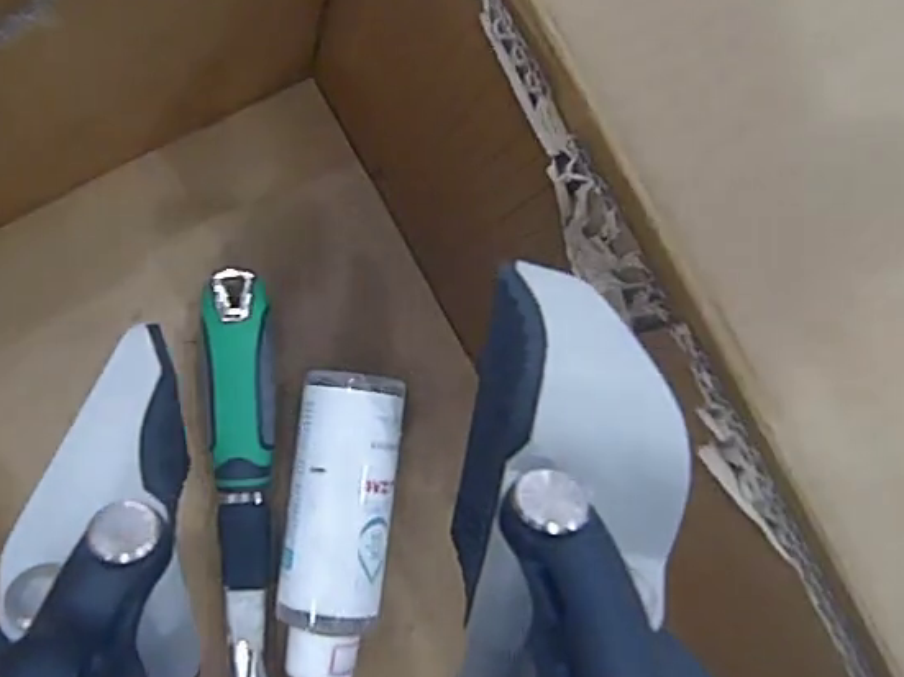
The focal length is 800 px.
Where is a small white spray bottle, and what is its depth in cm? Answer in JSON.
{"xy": [350, 495], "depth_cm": 29.1}
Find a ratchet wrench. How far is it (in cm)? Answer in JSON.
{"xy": [237, 431], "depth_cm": 30.7}
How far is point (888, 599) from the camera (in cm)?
19.1
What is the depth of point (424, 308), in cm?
34.9
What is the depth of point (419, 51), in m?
0.248
